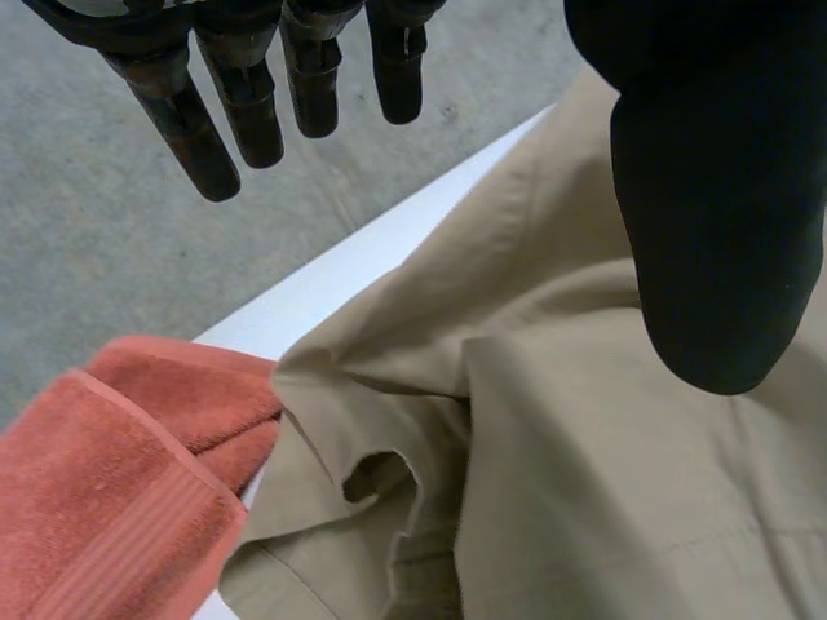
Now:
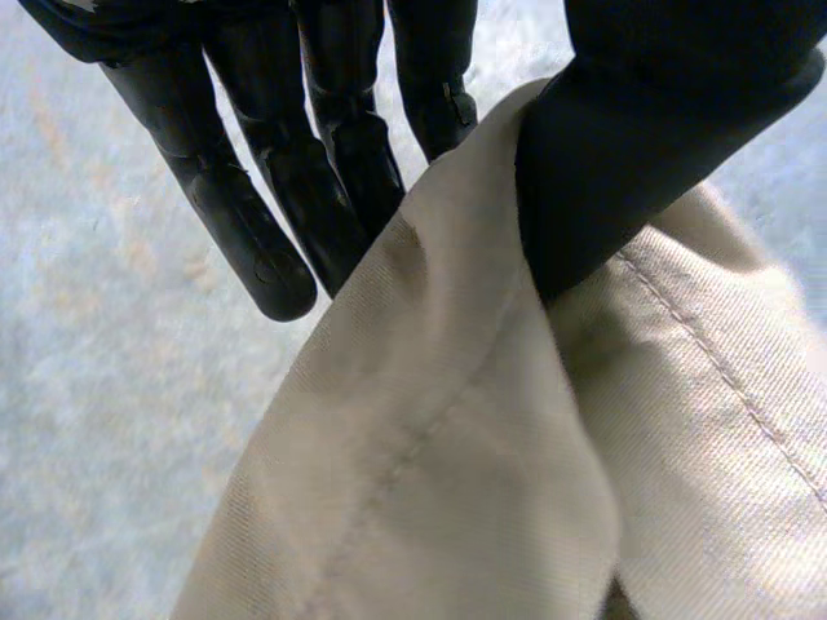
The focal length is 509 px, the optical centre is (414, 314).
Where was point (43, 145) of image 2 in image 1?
out of view
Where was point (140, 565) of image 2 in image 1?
[41, 360]
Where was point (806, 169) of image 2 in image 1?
out of view
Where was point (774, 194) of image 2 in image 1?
out of view
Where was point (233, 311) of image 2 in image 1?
[18, 69]
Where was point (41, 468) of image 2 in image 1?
out of view
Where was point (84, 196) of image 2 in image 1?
out of view
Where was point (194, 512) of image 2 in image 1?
[75, 301]
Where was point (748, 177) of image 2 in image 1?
out of view
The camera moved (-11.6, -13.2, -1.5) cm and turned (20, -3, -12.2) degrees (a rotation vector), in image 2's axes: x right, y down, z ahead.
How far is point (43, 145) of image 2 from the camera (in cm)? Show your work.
Match in image 1: out of view, so can't triangulate
Depth by eye ≈ 54.9 cm
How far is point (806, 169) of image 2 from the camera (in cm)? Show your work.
Match in image 1: out of view, so can't triangulate
Depth by eye ≈ 87.9 cm
